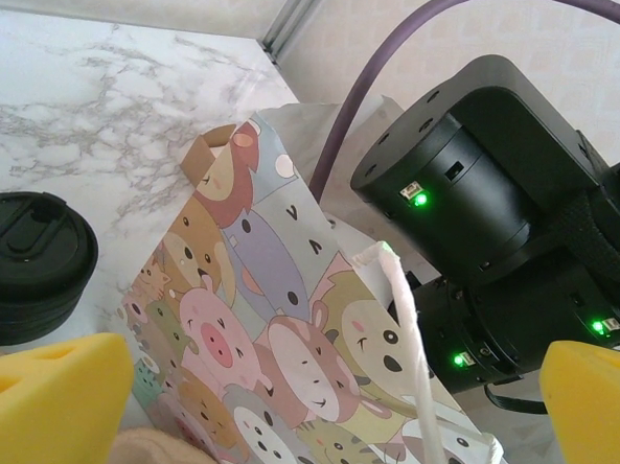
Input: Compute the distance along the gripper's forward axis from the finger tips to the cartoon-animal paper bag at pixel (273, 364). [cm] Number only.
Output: 6.7
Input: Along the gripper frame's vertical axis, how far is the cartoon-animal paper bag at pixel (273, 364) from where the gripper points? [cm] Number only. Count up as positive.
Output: -7.5
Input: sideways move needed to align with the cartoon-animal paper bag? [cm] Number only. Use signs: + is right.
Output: -3.0
